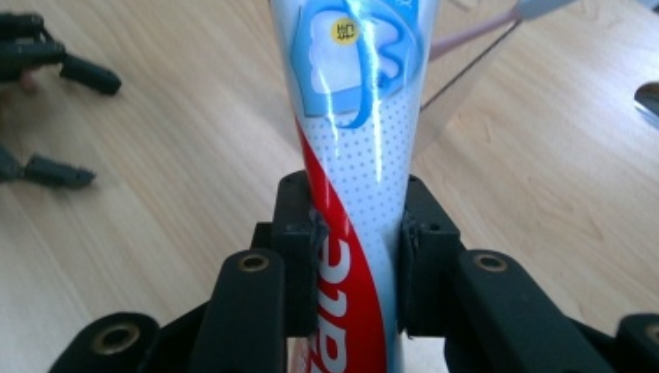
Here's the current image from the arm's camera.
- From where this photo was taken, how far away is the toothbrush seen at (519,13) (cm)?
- Around 18.7 centimeters.
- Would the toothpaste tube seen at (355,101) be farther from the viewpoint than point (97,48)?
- no
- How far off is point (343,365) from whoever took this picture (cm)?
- Looks like 8.1 centimeters.
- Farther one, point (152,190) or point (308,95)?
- Point (152,190), by depth.
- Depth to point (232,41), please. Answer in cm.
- 32.8 centimeters, roughly.
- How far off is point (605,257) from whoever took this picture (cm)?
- I'd estimate 26.6 centimeters.
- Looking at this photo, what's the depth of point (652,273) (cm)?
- Roughly 26.3 centimeters from the viewpoint.
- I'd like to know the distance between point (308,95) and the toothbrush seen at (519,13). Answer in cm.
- Just about 16.1 centimeters.
